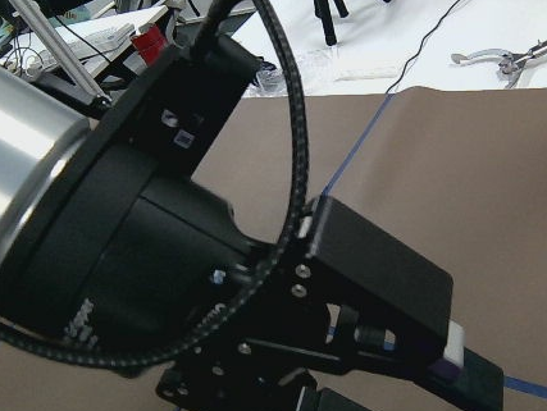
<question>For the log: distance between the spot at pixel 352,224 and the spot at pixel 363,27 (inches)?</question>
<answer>~47.1 in</answer>
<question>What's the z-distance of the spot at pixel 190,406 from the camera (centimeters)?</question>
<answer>The spot at pixel 190,406 sits about 27.4 cm away.</answer>
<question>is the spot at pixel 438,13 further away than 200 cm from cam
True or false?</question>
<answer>False</answer>
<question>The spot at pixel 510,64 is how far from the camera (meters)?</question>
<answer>It's roughly 0.958 m from the lens.</answer>
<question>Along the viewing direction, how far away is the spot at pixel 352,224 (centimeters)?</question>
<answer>Somewhere near 22.2 cm.</answer>
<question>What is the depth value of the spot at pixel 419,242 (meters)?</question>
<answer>Estimated at 0.653 m.</answer>
